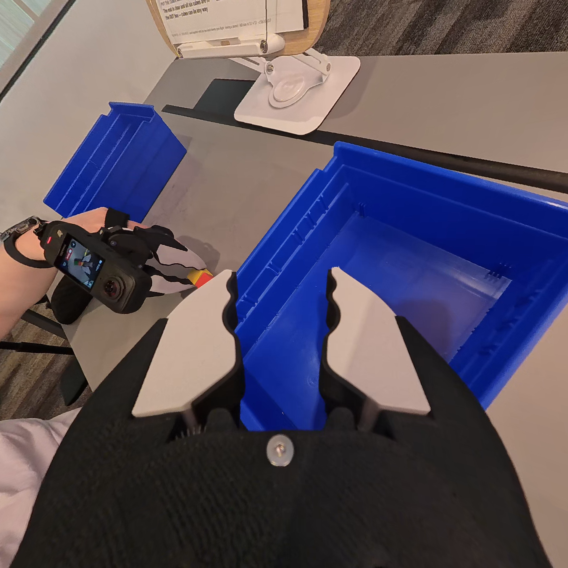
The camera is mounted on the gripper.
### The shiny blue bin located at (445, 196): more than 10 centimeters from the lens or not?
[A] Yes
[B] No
[A]

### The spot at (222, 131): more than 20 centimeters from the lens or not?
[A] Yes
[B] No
[A]

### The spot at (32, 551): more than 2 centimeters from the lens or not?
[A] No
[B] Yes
[B]

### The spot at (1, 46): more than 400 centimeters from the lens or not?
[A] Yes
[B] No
[B]

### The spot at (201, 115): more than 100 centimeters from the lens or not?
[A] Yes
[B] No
[B]

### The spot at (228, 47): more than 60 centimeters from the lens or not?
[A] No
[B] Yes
[A]

